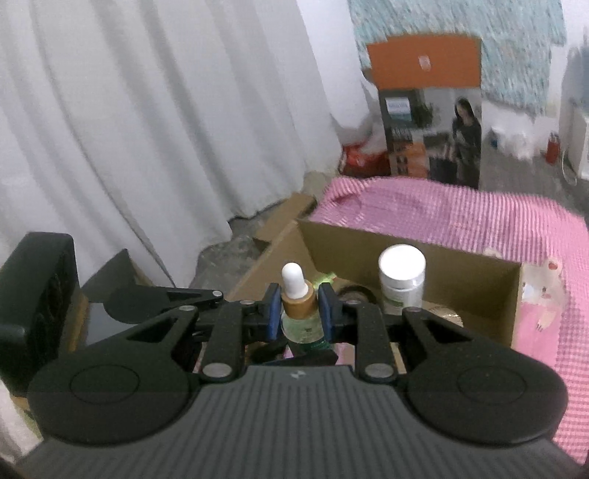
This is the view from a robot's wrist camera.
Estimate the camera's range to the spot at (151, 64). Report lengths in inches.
The depth is 35.2 in.
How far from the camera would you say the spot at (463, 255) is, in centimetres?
28.3 cm.
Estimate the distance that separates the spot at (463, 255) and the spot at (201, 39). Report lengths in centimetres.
~139.7 cm
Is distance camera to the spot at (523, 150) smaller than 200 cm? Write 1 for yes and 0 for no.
1
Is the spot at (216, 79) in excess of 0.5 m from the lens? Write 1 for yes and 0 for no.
1
